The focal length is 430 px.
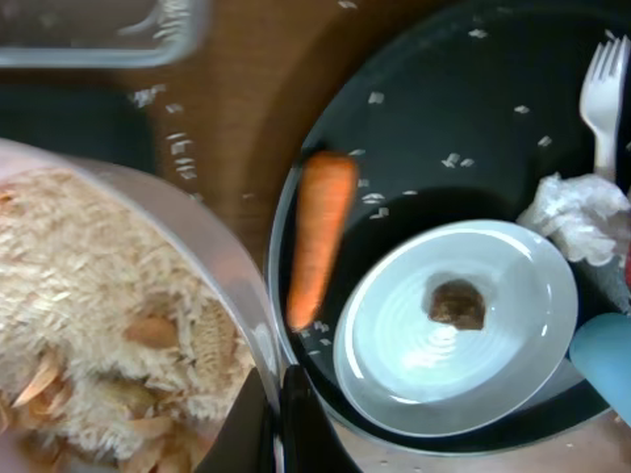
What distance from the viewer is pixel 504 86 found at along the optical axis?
0.282 m

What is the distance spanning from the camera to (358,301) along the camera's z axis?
30.1 cm

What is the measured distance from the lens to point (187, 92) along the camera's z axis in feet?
0.835

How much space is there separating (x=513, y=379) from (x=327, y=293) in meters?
0.182

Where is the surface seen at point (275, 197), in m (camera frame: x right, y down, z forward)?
(-0.027, -0.026, 0.284)

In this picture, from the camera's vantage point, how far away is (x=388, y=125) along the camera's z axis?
0.278m

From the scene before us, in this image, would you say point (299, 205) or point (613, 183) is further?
point (613, 183)

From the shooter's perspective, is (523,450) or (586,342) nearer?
(586,342)

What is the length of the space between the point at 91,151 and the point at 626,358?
39.1cm

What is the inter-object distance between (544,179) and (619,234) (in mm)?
66

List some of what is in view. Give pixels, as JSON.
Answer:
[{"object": "small white bowl", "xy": [58, 302]}]

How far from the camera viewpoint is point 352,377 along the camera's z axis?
32.6cm

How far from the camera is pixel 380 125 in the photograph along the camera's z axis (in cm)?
27.8

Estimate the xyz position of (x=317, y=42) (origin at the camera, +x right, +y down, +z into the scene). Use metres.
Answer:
(0.001, -0.117, 0.258)

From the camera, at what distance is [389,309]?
1.064ft

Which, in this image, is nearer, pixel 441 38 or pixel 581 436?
pixel 441 38

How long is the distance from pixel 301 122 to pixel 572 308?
25.7cm

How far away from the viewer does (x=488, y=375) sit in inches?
14.21
